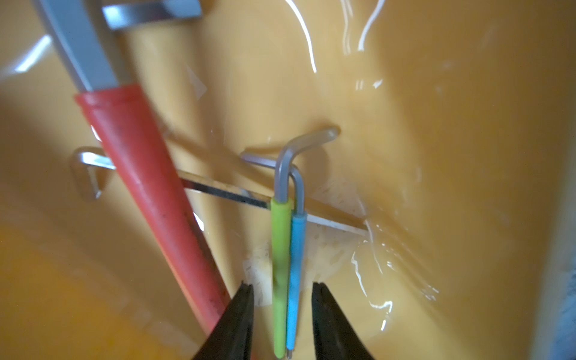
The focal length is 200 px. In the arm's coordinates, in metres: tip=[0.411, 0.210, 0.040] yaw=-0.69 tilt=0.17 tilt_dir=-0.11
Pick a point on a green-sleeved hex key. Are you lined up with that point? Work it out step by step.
Green-sleeved hex key: pixel (280, 264)
Spot straight below the gripper: (283, 282)
Gap right in the image ≈ -0.001 m
Gap up in the image ≈ 0.012 m
Image right, in the arm's axes = (cos(yaw), sin(yaw)) = (cos(-0.69), sin(-0.69)) = (0.771, -0.637)
Image up, in the arm's axes = (-sin(yaw), cos(yaw)) = (0.637, 0.771)
Move = gap right * image right + gap up * image up = -0.001 * (0.771, -0.637) + 0.012 * (0.637, 0.771) = (0.007, 0.010) m
Goal = tip + move = (0.411, 0.210) + (0.007, 0.010) = (0.418, 0.220) m
Distance to move = sqrt(0.007^2 + 0.010^2) = 0.012 m
Lined up (within 0.02 m)? 0.012 < 0.02, so yes
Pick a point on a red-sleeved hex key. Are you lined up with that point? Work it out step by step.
Red-sleeved hex key: pixel (149, 193)
Spot straight below the gripper: (283, 282)
Gap right in the image ≈ -0.042 m
Gap up in the image ≈ 0.056 m
Image right, in the arm's axes = (cos(yaw), sin(yaw)) = (cos(-0.69), sin(-0.69)) = (0.771, -0.637)
Image up, in the arm's axes = (-sin(yaw), cos(yaw)) = (0.637, 0.771)
Move = gap right * image right + gap up * image up = -0.042 * (0.771, -0.637) + 0.056 * (0.637, 0.771) = (0.003, 0.070) m
Goal = tip + move = (0.411, 0.210) + (0.003, 0.070) = (0.414, 0.280) m
Distance to move = sqrt(0.003^2 + 0.070^2) = 0.070 m
Lined up (within 0.02 m)? 0.070 >= 0.02, so no
